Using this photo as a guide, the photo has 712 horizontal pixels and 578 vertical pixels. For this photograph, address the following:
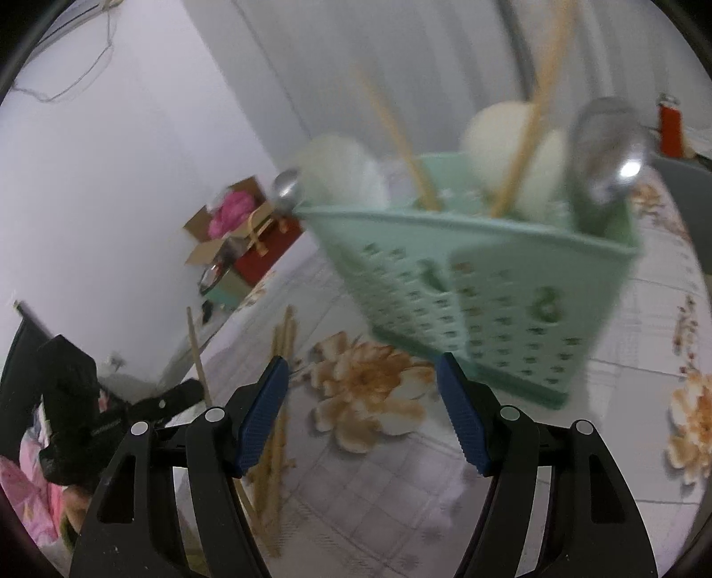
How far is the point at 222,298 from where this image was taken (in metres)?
1.123

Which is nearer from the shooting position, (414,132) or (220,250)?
(414,132)

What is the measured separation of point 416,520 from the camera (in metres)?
0.142

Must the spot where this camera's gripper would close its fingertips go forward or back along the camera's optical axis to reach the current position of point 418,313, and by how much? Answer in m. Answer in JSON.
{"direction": "forward", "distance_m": 0.039}

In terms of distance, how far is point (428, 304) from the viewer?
15.1cm

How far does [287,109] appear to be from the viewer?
0.956m

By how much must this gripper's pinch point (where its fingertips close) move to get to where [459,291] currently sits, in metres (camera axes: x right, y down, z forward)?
(0.043, -0.037, -0.005)

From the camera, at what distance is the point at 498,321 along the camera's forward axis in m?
0.123

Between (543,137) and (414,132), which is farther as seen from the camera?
(414,132)

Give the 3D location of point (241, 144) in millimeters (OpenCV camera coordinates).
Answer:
(-531, -628, 962)

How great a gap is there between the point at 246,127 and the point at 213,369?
980 mm

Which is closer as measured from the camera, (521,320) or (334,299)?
(521,320)

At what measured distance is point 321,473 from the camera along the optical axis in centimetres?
19.1

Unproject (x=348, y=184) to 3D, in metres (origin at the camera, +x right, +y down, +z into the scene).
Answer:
(-0.012, -0.077, 0.185)

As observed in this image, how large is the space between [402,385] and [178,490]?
30.1 cm

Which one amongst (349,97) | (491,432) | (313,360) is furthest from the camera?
(349,97)

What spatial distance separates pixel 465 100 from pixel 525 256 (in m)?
0.867

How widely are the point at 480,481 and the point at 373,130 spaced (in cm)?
108.5

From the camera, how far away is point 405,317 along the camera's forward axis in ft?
0.606

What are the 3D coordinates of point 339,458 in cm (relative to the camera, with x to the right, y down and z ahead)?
(-2.2, 13.7, 19.6)

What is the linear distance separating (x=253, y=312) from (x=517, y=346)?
1.123 feet

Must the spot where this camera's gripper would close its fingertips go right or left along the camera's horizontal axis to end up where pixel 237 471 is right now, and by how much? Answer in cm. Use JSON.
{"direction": "left", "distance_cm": 3.7}

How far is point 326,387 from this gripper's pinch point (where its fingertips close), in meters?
0.137

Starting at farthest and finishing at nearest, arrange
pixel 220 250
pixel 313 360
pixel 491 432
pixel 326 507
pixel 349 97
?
pixel 220 250
pixel 349 97
pixel 313 360
pixel 326 507
pixel 491 432

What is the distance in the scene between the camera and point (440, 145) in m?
0.845

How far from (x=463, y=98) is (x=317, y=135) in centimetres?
65.1

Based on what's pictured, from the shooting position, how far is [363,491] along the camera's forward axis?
0.171 metres
